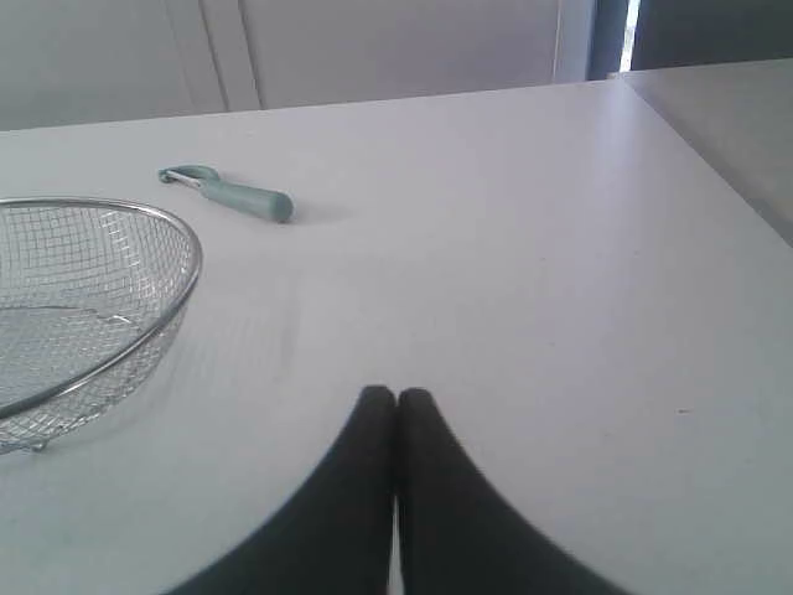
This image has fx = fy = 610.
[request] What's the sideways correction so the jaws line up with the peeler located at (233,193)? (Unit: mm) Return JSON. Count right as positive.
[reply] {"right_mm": -134}
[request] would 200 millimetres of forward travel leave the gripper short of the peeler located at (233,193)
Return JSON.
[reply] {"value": true}
